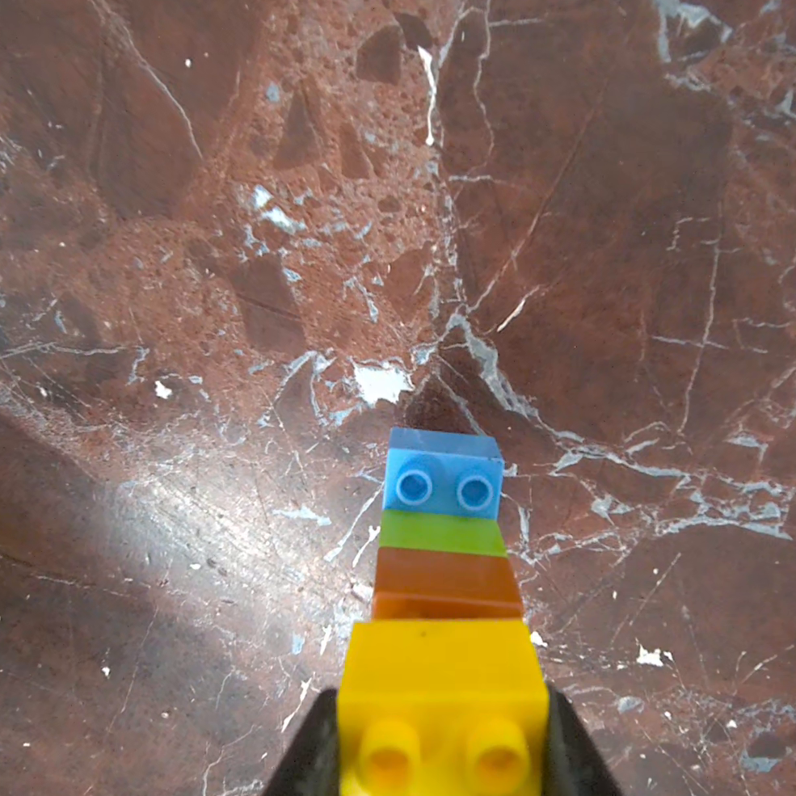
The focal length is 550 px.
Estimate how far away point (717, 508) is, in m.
0.215
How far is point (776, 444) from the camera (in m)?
0.210
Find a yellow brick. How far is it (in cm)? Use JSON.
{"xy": [441, 699], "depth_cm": 8.2}
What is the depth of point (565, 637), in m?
0.226
